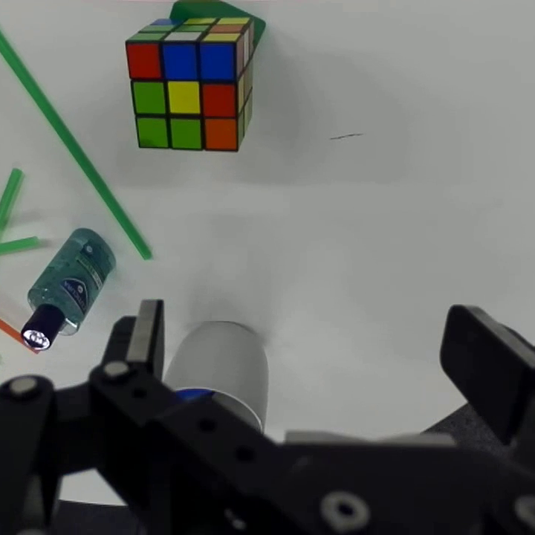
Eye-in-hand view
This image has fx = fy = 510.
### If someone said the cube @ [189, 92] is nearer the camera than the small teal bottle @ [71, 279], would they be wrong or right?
right

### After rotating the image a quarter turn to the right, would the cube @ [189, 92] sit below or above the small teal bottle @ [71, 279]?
below

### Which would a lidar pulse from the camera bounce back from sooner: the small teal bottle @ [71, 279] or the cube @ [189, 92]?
the cube

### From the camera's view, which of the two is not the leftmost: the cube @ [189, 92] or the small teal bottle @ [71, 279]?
the cube

